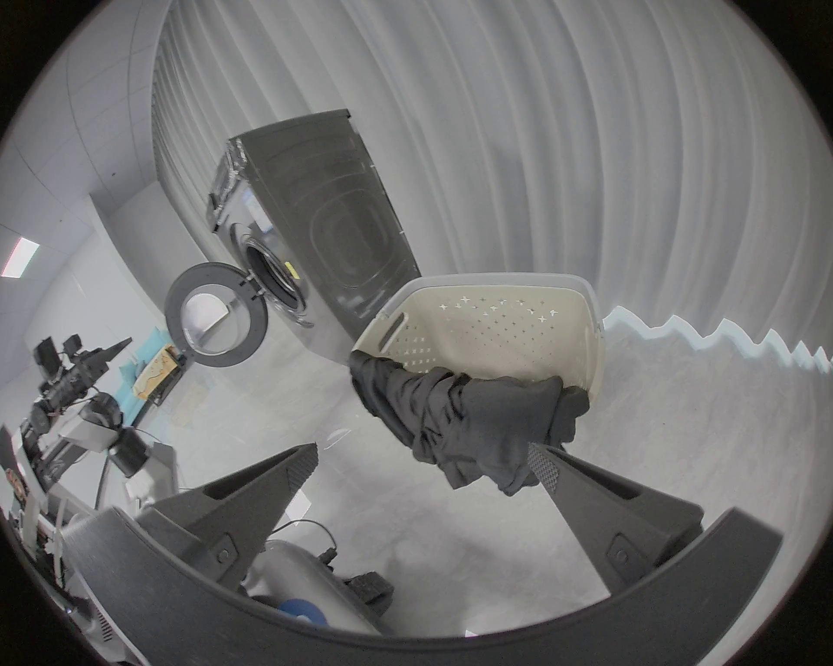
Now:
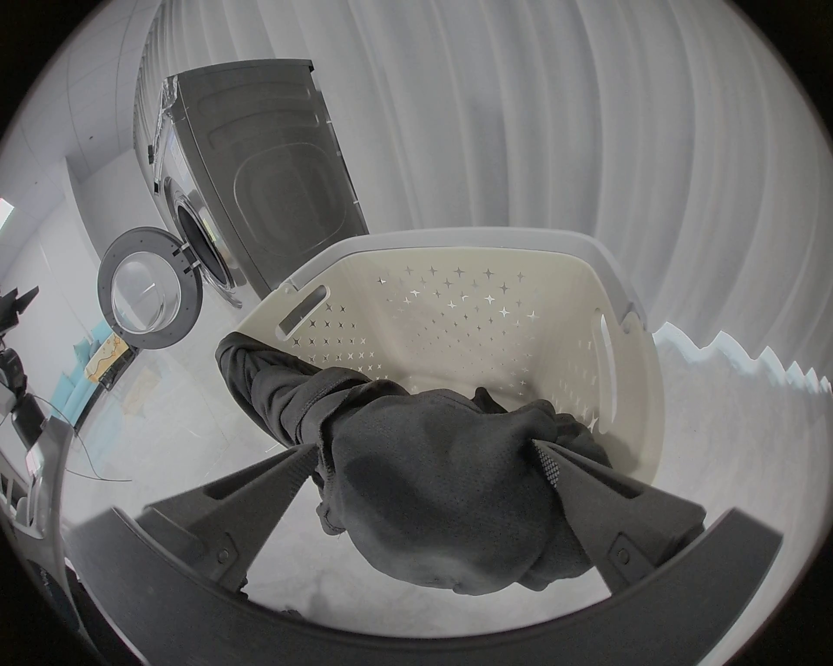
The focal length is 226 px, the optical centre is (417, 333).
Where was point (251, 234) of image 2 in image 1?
[329, 272]
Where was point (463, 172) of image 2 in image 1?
[491, 205]
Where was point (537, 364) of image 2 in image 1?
[557, 359]
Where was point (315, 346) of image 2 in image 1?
[399, 355]
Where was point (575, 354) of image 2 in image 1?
[579, 353]
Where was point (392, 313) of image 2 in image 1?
[449, 328]
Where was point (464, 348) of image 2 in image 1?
[504, 350]
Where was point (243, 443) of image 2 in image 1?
[321, 439]
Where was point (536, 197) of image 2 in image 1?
[552, 225]
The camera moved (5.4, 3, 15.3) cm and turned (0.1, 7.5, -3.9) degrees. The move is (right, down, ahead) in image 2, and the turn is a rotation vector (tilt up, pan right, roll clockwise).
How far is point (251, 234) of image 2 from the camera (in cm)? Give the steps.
Same point in image 1: (329, 272)
Lens distortion: too large to triangulate
Estimated depth ≈ 39.6 cm
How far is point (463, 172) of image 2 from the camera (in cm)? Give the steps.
Same point in image 1: (491, 205)
Lens distortion: too large to triangulate
Estimated depth ≈ 49.4 cm
